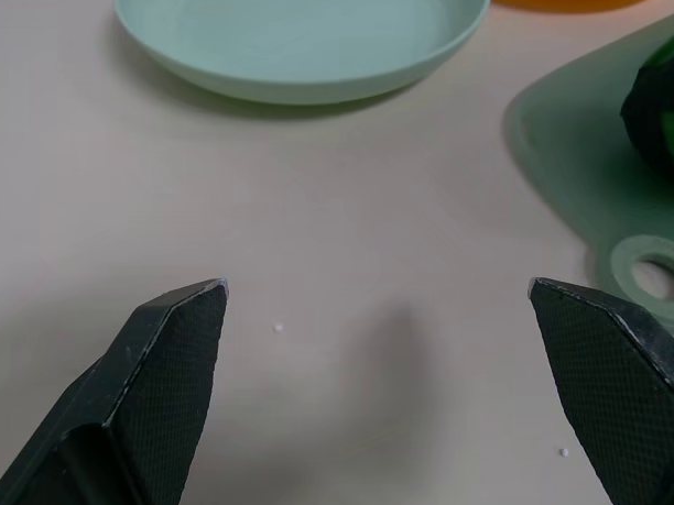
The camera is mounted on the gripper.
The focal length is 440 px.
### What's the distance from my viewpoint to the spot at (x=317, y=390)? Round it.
I'd estimate 5 in.

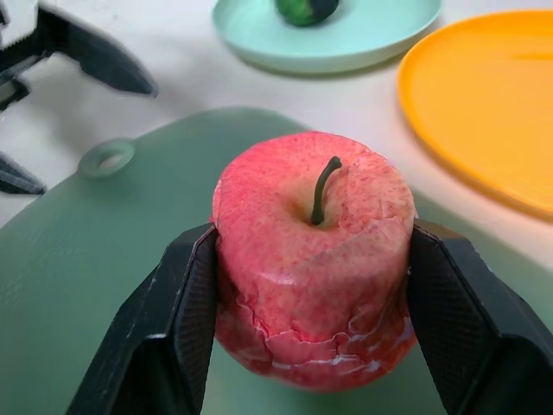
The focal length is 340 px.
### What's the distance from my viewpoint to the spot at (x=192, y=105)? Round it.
I'd estimate 10 in.

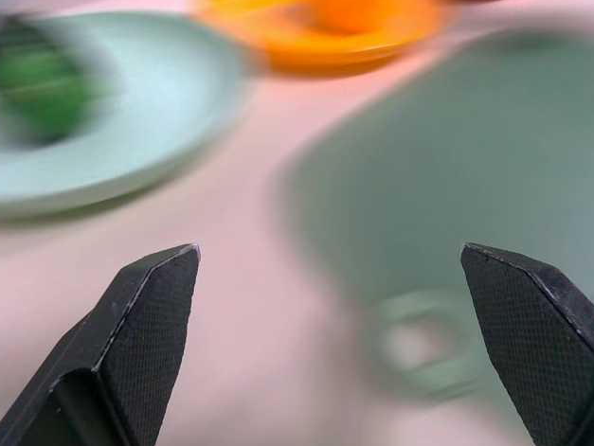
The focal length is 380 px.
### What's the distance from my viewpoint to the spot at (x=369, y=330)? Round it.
I'd estimate 5 in.

